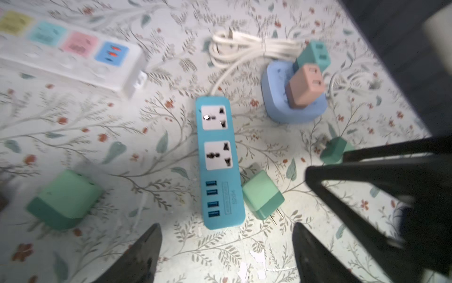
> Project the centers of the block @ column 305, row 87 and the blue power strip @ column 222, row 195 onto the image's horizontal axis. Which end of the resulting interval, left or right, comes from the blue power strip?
left
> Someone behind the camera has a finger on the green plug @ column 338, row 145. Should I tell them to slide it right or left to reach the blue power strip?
left
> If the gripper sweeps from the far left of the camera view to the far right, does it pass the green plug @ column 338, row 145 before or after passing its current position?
after
